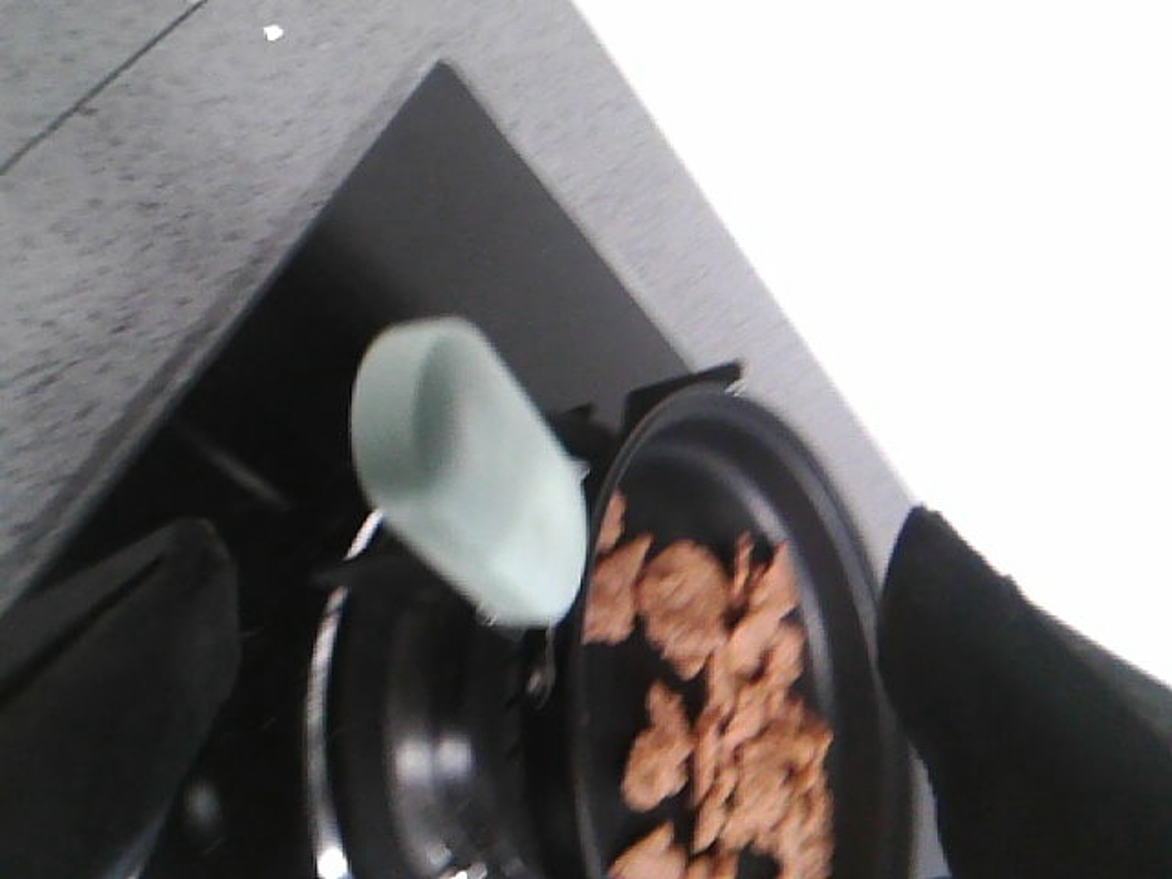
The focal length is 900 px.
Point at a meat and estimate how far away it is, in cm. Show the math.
Location: (608, 623)
Endpoints: (604, 641), (624, 544)
Apparent span = sqrt((624 - 604)**2 + (641 - 544)**2) = 99 px
Actual span ~ 2.5 cm
Distance from the camera = focal length * actual span / apparent span = 900 * 2.5 / 99 = 22.7 cm
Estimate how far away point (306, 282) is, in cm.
25.8
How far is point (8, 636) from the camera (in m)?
0.070
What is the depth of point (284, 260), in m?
0.254
